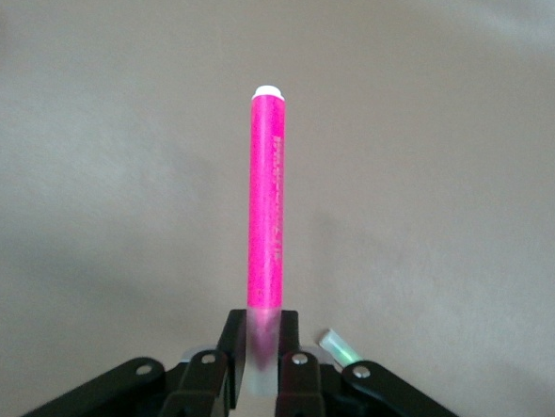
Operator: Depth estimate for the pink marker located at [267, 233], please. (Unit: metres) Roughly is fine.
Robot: 0.15
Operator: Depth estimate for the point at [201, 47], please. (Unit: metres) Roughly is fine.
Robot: 0.33
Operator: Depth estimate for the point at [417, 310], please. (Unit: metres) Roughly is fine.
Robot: 0.29
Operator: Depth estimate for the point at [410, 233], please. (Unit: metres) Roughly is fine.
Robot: 0.30
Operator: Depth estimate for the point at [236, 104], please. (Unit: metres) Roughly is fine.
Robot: 0.32
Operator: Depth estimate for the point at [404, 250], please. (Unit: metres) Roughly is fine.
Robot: 0.30
